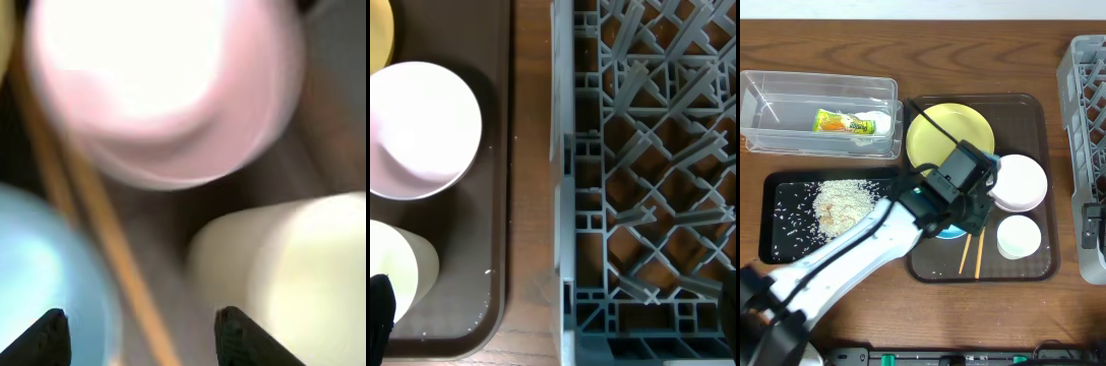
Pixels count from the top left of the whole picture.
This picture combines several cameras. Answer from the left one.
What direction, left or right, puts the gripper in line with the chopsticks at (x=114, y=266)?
left
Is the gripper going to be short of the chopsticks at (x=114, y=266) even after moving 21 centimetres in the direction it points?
No.
